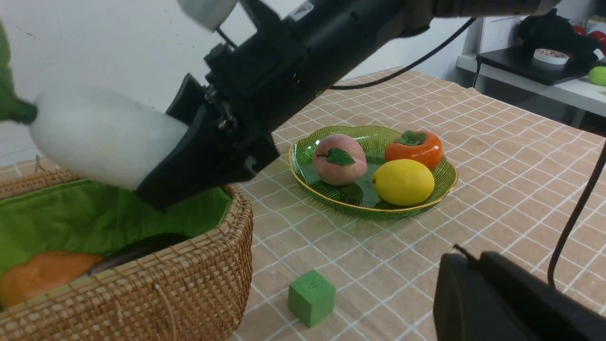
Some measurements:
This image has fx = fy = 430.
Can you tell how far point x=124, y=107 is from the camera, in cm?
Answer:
29.2
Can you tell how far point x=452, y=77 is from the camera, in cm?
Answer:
130.0
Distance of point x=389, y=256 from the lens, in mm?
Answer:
498
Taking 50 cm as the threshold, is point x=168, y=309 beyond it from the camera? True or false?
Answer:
false
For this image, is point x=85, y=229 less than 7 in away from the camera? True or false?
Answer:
false
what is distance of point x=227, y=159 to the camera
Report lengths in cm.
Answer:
29.5
